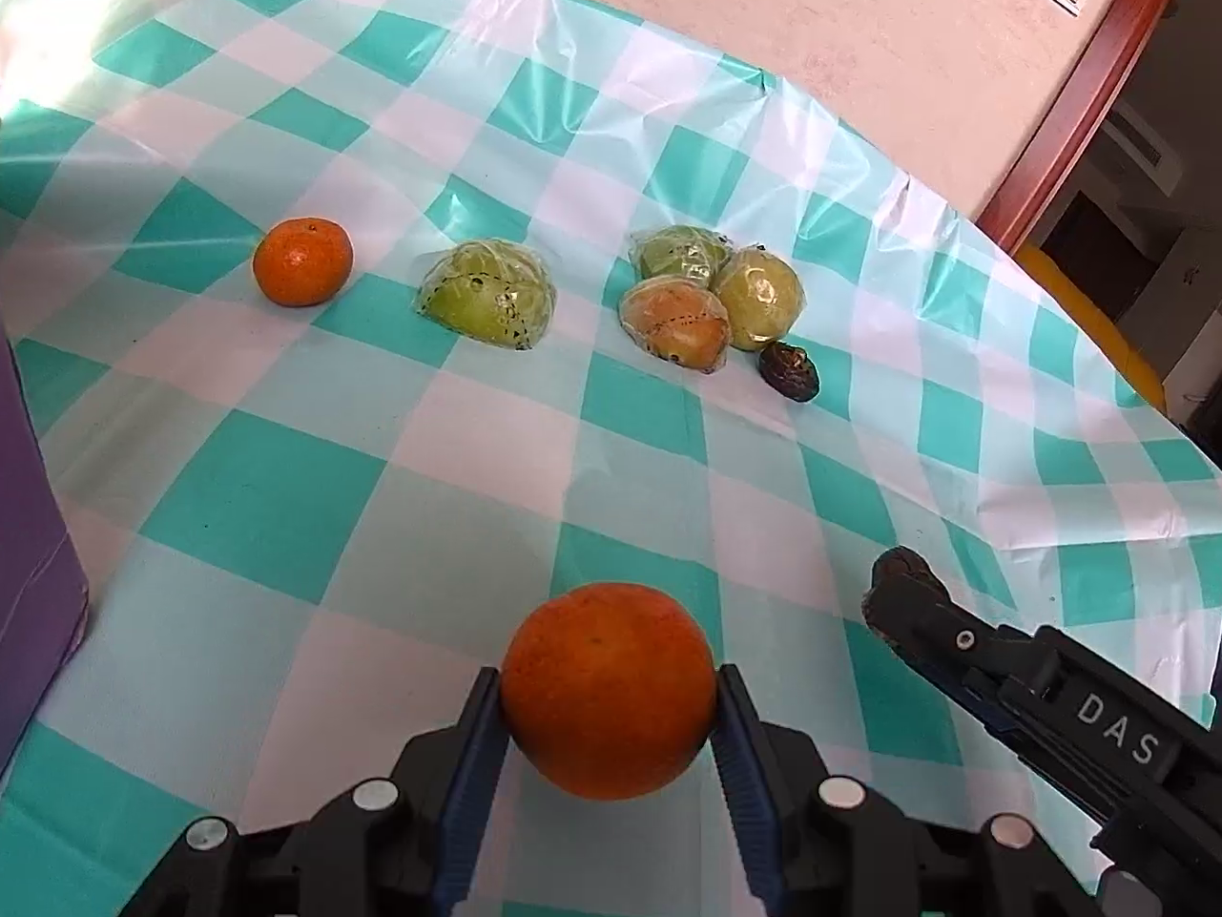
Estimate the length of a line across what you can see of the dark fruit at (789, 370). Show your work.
Actual size ≈ 4.0 cm
Edge pixels: (765, 346), (815, 396)
Apparent size = sqrt((815 - 765)^2 + (396 - 346)^2) = 71 px
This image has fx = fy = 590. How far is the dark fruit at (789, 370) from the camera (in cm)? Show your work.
Distance from the camera = focal length * actual size / apparent size = 590 * 4.0 / 71 = 33.2 cm
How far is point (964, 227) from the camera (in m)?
0.339
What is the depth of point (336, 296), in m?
0.213
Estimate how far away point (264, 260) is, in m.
0.177
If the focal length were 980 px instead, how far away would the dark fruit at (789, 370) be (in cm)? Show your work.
Distance from the camera = focal length * actual size / apparent size = 980 * 4.0 / 71 = 55.2 cm
